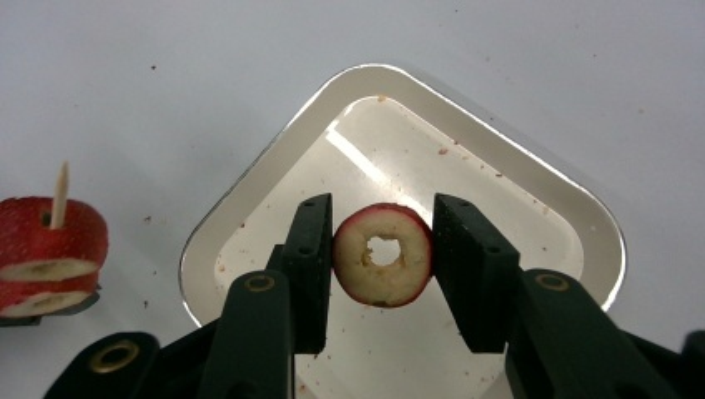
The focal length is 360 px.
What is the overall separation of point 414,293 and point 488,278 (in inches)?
0.72

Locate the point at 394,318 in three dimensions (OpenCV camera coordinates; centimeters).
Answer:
(1.9, 5.2, 15.9)

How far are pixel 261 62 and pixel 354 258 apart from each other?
0.170 metres

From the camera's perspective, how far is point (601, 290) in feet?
0.437

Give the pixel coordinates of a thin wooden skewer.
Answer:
[60,195]

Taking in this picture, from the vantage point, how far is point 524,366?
0.205ft

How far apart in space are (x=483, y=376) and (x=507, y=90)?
13.0 cm

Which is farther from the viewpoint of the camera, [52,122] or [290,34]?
[52,122]

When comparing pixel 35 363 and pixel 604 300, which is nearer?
pixel 604 300

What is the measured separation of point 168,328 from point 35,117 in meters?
0.184

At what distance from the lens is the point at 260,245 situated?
18.2cm

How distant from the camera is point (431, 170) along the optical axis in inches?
6.73

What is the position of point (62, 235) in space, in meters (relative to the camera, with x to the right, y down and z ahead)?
(-0.082, 0.010, 0.101)

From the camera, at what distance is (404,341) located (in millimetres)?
155

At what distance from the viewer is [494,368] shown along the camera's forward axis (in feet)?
0.478

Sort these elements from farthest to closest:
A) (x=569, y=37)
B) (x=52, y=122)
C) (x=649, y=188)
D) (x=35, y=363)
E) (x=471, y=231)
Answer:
(x=52, y=122) → (x=35, y=363) → (x=569, y=37) → (x=649, y=188) → (x=471, y=231)

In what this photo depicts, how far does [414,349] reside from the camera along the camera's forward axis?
15.4cm

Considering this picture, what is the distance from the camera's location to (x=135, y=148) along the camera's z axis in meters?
0.220
